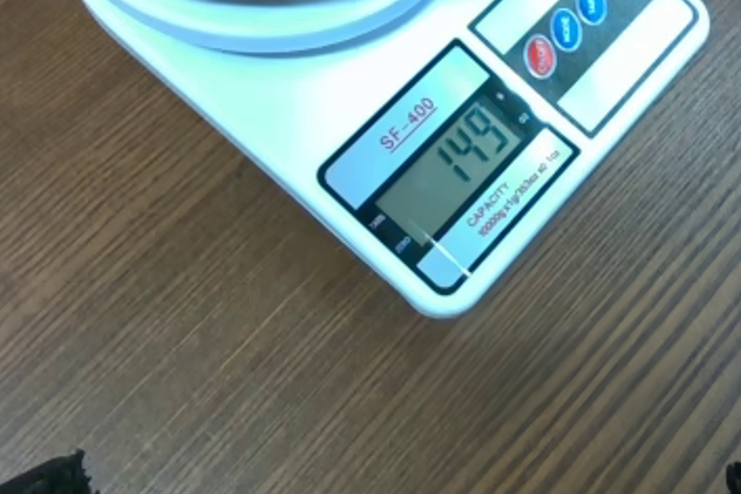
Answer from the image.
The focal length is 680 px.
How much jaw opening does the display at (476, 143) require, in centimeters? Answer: 2.0 cm.
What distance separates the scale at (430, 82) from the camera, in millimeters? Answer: 218 mm.
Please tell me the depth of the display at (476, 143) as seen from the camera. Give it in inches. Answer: 8.5 in.
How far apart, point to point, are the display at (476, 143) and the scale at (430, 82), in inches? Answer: 1.0 in.
